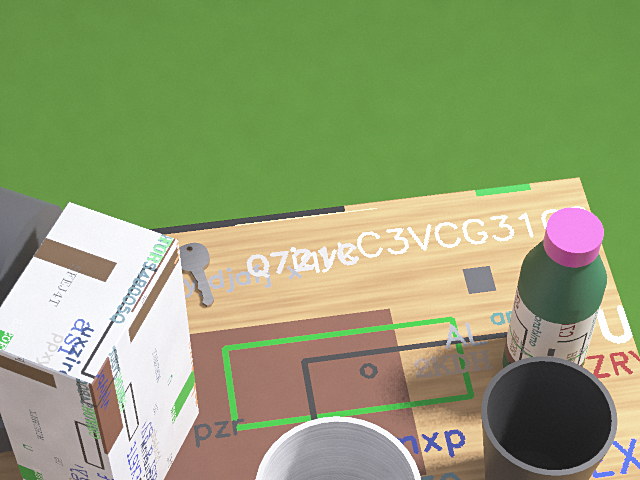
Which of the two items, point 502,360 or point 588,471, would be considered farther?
point 502,360

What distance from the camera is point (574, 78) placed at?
211.0 cm

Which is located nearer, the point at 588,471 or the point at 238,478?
the point at 588,471

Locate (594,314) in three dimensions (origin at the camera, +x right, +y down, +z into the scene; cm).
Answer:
(15.1, 4.1, 80.6)

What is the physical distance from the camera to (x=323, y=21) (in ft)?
7.133

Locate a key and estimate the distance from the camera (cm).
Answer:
(197, 268), 91.4 cm

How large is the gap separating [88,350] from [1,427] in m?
0.162

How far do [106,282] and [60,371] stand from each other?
0.052 metres

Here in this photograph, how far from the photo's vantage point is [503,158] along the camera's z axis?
6.631 ft

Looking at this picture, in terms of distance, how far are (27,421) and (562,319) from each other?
289mm

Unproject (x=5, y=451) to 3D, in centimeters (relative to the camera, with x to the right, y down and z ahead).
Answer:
(-18.0, 12.1, 83.7)

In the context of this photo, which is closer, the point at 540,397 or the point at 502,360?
the point at 540,397

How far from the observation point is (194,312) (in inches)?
35.41

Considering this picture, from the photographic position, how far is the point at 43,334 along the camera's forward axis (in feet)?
2.246

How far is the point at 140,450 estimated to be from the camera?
2.531ft

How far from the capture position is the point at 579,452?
0.809 meters

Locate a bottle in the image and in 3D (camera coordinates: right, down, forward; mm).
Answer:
(559,291), at (128, 28, 784)

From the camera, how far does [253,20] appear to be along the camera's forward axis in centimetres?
217.4

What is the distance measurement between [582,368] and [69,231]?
0.279 metres
